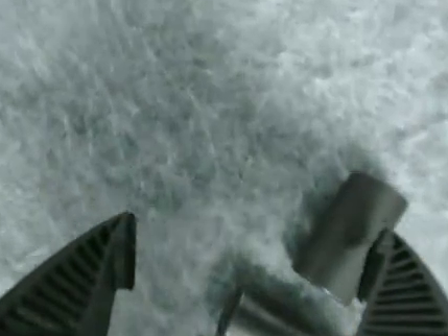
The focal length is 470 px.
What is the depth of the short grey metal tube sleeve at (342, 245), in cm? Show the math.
True size ≈ 3.4 cm
Opposite edges: (320, 286), (379, 179)
Size in the image = √((379 − 320)² + (286 − 179)²) = 122 px
Depth = focal length × true size ÷ size in the image = 470 × 3.4 ÷ 122 = 13.1 cm
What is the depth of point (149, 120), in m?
0.151
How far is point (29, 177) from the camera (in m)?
0.150
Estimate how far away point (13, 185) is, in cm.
15.0
